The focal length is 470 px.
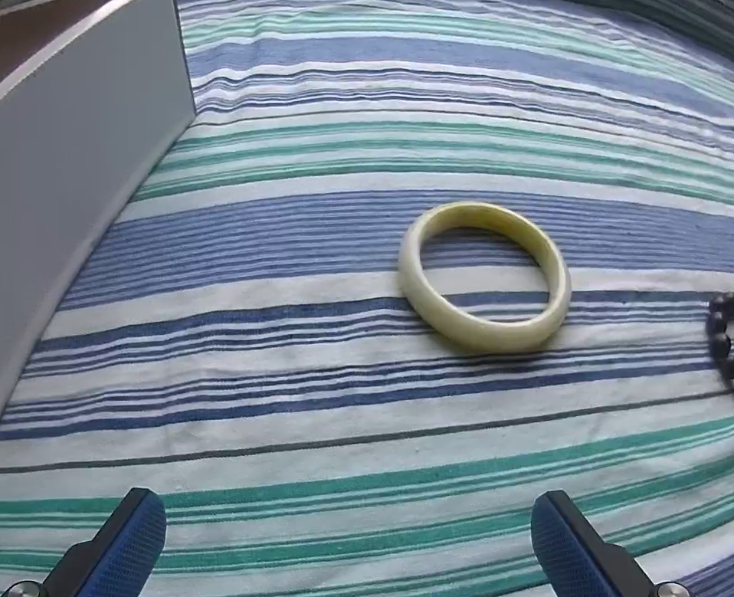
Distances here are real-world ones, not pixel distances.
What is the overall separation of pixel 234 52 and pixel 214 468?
0.32m

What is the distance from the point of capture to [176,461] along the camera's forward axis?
152 mm

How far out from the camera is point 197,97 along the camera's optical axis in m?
0.29

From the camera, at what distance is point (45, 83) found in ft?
0.47

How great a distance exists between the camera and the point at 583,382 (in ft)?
0.60

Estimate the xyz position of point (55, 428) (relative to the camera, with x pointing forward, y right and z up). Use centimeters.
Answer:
(15.5, -12.5, -4.8)

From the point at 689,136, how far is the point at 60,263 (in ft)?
1.53

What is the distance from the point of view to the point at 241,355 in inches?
7.04

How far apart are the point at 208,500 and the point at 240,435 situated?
0.03 meters

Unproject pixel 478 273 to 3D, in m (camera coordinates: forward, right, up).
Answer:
(0.211, 0.050, 0.012)

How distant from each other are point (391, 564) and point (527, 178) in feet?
0.71

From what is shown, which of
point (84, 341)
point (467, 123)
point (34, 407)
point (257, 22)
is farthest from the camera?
point (257, 22)

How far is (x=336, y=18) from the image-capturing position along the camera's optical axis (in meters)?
0.38

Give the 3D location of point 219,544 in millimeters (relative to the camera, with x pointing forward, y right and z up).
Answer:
(136, -49, -81)

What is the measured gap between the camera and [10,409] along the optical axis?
0.16 meters

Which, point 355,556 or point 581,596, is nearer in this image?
point 581,596

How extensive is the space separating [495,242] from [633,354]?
0.09m

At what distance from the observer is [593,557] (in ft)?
0.25

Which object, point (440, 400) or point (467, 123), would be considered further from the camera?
point (467, 123)

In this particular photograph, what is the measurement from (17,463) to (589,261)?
0.28m

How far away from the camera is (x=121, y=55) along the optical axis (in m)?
0.18

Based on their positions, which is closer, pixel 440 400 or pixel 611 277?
pixel 440 400

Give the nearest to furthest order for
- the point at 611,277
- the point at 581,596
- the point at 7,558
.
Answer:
the point at 581,596 → the point at 7,558 → the point at 611,277
